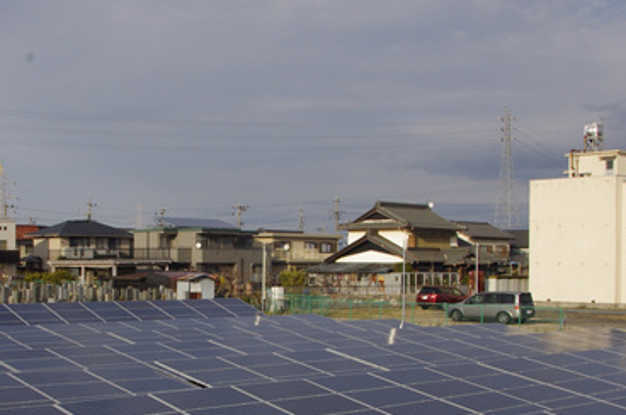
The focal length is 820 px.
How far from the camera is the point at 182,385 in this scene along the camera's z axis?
12.8m

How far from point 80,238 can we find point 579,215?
123 ft

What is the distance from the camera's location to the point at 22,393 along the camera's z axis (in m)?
11.5

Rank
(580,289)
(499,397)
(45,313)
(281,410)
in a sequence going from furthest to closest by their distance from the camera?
(580,289)
(45,313)
(499,397)
(281,410)

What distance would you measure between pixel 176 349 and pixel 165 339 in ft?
5.02

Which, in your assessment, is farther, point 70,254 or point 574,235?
point 70,254

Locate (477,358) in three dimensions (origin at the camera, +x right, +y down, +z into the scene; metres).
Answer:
(3.42, 3.20, 17.64)

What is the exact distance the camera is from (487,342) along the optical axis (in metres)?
20.2

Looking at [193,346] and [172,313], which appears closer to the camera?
[193,346]

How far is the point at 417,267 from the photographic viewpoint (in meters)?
69.4

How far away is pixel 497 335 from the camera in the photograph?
21.9 metres

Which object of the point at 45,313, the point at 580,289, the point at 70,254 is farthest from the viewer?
the point at 70,254

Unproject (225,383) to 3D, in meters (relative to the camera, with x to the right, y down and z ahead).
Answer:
(-1.43, 2.90, 13.21)

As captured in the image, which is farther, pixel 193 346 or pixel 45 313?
pixel 45 313

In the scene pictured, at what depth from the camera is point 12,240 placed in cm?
6688

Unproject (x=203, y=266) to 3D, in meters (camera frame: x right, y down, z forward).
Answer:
(-9.09, 4.87, 67.18)

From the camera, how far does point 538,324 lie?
129 feet

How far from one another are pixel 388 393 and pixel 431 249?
60783 millimetres

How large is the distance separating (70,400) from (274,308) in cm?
2738

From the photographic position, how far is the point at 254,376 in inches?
551

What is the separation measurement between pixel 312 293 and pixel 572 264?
17.0 meters

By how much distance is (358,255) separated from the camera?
70.7 m

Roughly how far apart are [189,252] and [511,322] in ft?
111
